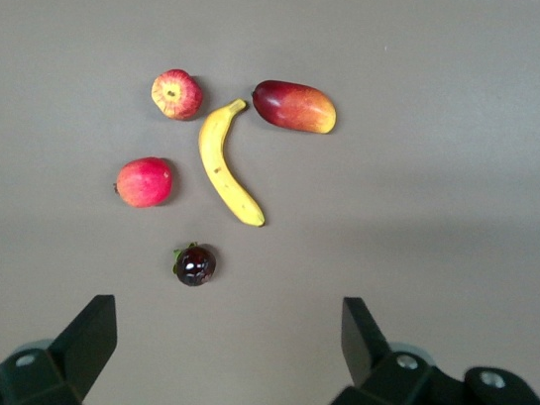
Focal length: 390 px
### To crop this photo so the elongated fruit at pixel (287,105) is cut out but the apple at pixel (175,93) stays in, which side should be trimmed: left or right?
Right

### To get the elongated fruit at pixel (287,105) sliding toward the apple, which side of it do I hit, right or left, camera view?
Right

